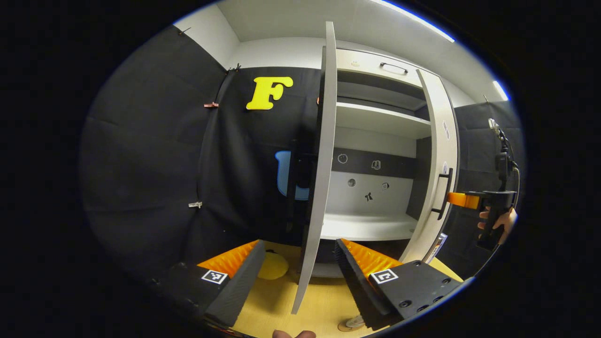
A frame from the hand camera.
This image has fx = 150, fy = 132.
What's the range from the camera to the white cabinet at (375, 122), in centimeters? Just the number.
51.8
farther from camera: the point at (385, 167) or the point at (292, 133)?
point at (292, 133)
